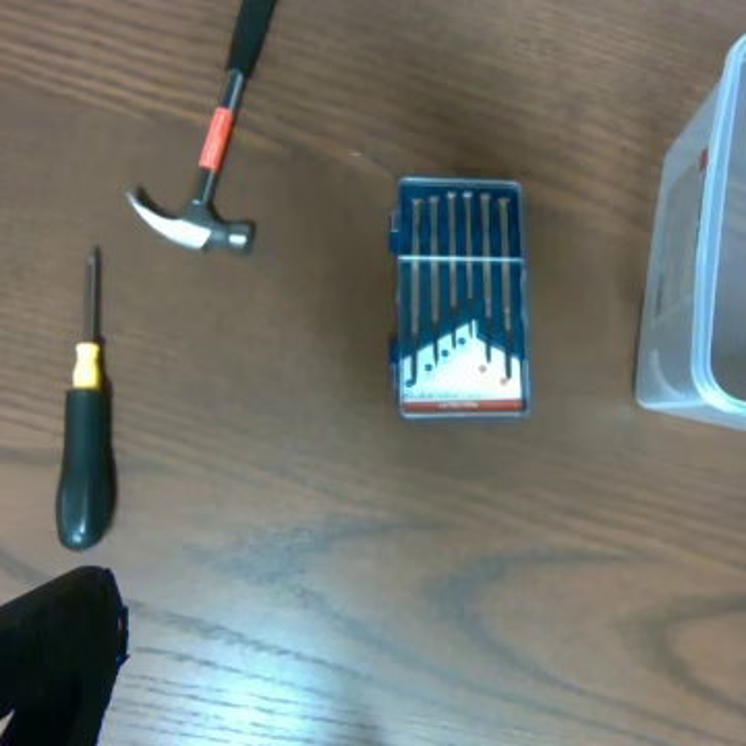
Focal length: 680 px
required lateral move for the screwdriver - left
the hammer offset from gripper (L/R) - 0.137 metres to the left
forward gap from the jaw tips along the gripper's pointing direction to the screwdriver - 0.188 metres
